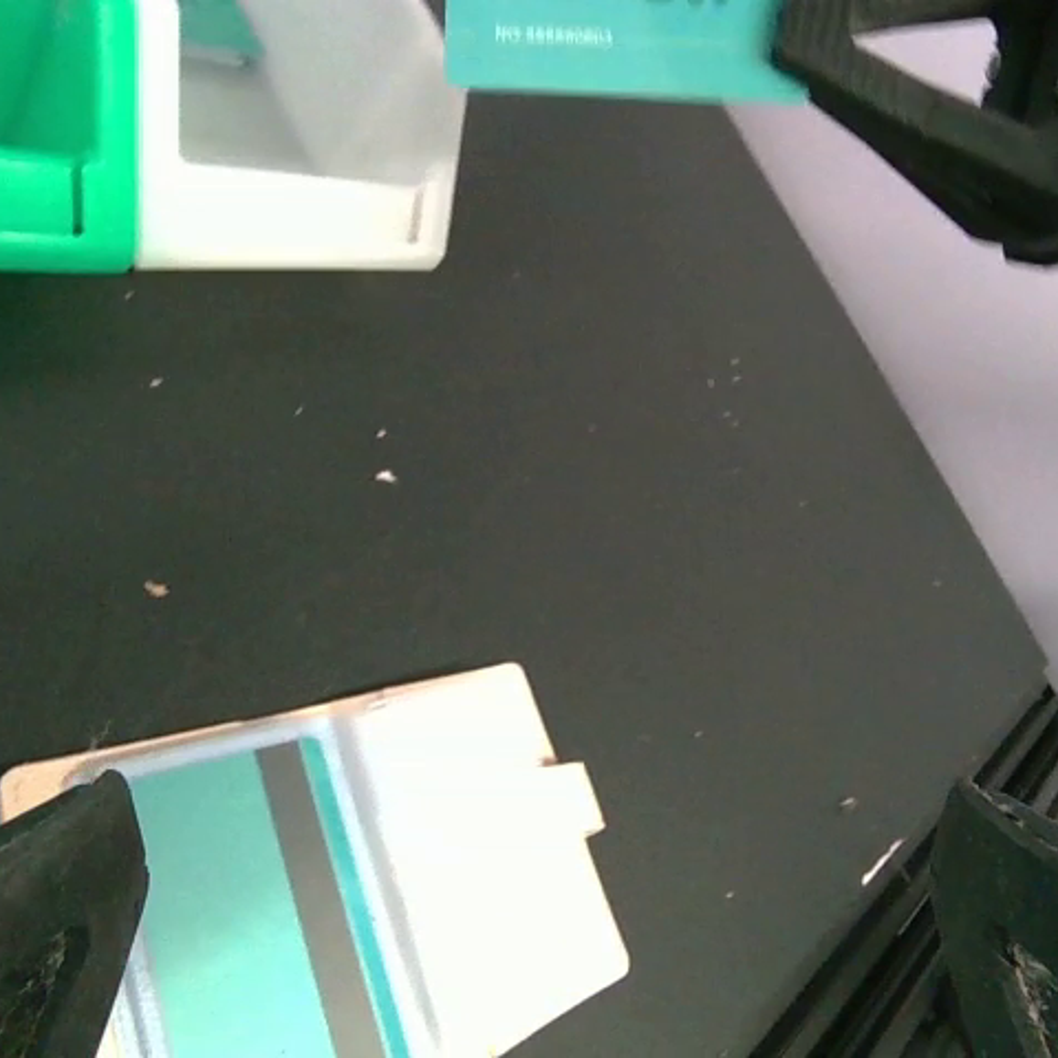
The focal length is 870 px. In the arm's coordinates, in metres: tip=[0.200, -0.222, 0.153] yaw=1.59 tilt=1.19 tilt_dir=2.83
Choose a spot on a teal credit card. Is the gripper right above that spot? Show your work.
Teal credit card: at (646, 49)
Where the gripper would land: (138, 981)
Error right in the picture ≈ 0.016 m
Error up in the picture ≈ 0.178 m
Picture right, in the arm's axes = (cos(yaw), sin(yaw)) = (cos(1.59), sin(1.59)) = (-0.019, 1.000)
Picture up, in the arm's axes = (-sin(yaw), cos(yaw)) = (-1.000, -0.019)
Move = error right · picture right + error up · picture up = 0.016 · (-0.019, 1.000) + 0.178 · (-1.000, -0.019) = (-0.178, 0.013) m
Goal = tip + move = (0.200, -0.222) + (-0.178, 0.013) = (0.022, -0.209) m
Length of the move = √((-0.178)² + 0.013²) = 0.178 m
Lined up (within 0.02 m)? 0.178 ≥ 0.02, so no
